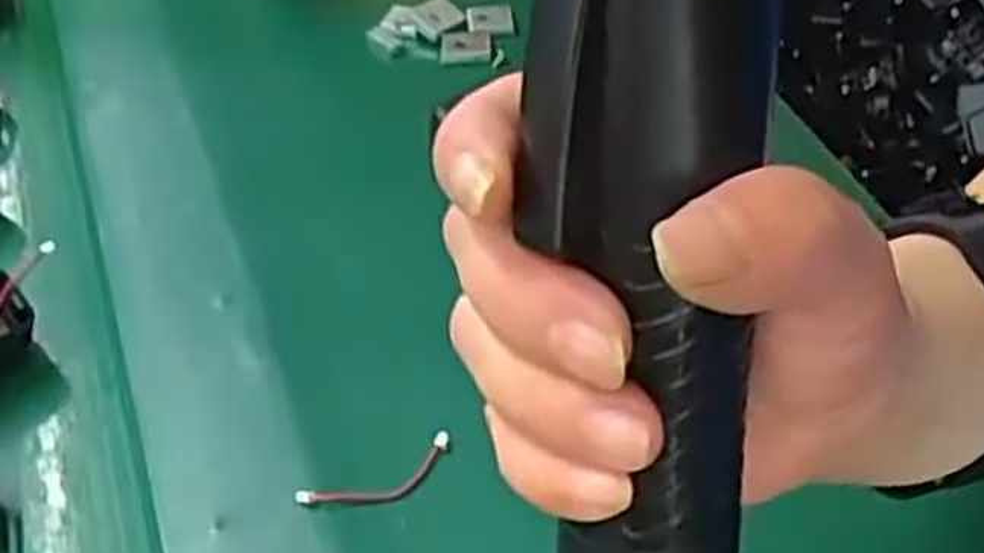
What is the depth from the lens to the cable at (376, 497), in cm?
39.1
